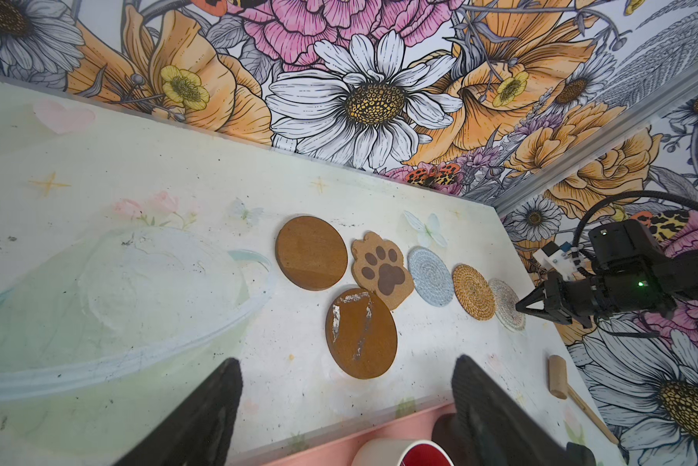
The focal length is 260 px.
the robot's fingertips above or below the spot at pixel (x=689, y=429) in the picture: above
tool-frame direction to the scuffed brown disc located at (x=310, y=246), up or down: down
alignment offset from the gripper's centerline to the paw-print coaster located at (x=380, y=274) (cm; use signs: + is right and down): [5.6, 17.3]
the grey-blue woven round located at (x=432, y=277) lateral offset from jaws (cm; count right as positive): 16.0
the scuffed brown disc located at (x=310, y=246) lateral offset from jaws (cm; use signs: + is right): -5.2
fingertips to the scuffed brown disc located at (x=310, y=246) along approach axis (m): 0.269
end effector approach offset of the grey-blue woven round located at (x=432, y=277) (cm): 33.2
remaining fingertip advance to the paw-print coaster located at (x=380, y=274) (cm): 28.9
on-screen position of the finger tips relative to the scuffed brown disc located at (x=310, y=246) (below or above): below
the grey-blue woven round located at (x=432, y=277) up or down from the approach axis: down
